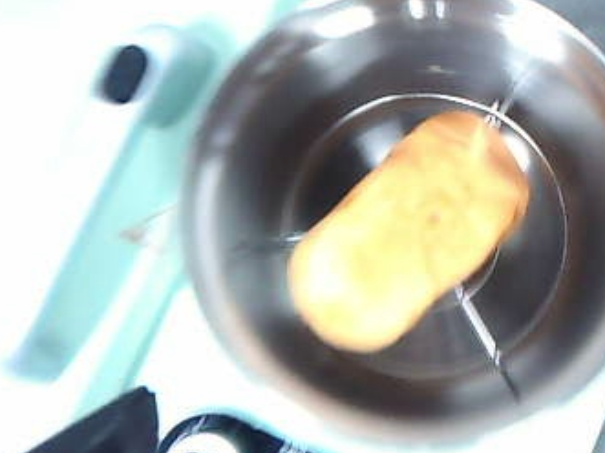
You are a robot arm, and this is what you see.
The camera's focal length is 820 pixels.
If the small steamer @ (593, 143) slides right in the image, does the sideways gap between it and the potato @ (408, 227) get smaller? no
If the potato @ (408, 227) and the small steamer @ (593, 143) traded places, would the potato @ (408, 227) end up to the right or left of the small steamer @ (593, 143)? right
